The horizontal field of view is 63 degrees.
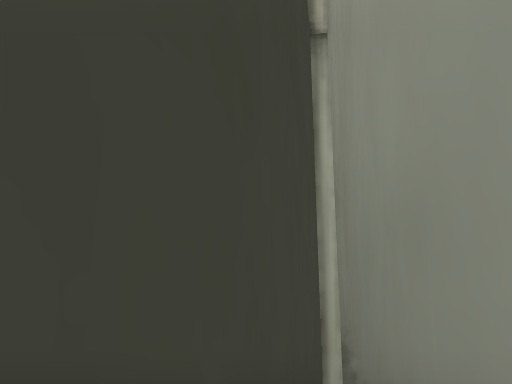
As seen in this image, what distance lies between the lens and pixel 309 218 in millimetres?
1272

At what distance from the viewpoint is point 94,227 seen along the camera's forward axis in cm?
9.0

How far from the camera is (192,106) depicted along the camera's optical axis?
163 mm

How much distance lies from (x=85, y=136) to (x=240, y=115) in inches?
6.89

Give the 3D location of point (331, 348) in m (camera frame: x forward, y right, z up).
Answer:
(2.164, 0.388, -0.805)

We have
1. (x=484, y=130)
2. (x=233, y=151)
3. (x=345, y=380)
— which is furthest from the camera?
(x=345, y=380)

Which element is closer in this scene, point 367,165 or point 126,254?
point 126,254

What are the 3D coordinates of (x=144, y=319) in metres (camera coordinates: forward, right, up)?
(0.113, -0.030, -0.034)

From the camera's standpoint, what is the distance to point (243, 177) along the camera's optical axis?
0.851ft

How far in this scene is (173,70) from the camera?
14.3 centimetres

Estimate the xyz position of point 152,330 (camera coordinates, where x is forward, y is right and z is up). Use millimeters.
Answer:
(118, -29, -39)

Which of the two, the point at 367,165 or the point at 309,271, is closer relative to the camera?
the point at 367,165

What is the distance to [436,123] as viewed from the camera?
190 mm

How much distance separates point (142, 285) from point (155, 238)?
0.01 meters

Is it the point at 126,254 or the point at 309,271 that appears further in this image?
the point at 309,271

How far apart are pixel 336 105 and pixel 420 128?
1.26 meters

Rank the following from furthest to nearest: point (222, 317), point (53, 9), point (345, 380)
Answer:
point (345, 380) > point (222, 317) > point (53, 9)

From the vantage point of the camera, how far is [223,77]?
0.22m

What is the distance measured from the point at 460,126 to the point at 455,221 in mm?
38

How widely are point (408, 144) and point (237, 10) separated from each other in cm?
13.4

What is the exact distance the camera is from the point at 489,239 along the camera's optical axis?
0.437 feet

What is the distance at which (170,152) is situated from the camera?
5.40 inches

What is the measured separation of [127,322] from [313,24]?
8.088ft
